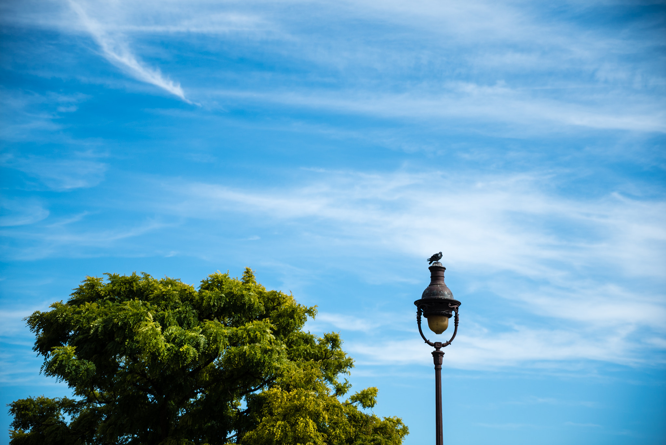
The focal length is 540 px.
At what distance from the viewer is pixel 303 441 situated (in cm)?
2167

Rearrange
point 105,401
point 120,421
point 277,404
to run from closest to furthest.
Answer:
point 277,404
point 120,421
point 105,401

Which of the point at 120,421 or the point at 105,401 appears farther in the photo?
the point at 105,401

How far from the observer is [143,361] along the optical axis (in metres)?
24.1

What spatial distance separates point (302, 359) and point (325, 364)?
3.67m

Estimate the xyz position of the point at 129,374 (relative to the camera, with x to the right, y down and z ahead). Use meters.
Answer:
(-9.86, 7.37, 25.95)

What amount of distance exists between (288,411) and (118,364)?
1032cm

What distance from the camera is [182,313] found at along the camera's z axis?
27.4 m

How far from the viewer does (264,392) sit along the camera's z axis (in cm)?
2428

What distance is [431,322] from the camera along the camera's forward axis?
36.0 feet

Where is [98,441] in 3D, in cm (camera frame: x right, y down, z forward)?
(-1295, 1209, 2955)

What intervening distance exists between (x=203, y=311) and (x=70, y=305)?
7.35 meters

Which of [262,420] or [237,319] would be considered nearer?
[262,420]

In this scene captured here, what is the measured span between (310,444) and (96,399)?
62.3 ft

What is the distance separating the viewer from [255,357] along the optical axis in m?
24.8

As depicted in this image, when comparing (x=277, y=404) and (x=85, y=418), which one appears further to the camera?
(x=85, y=418)

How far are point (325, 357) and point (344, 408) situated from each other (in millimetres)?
7358

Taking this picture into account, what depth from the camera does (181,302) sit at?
94.3 feet

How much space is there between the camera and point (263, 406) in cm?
2503

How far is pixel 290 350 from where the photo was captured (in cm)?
3089

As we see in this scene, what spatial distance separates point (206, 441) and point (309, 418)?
8.54 m

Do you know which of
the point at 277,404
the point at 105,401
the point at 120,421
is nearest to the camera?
the point at 277,404

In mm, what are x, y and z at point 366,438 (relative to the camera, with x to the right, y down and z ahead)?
(1837, 11664, 28938)
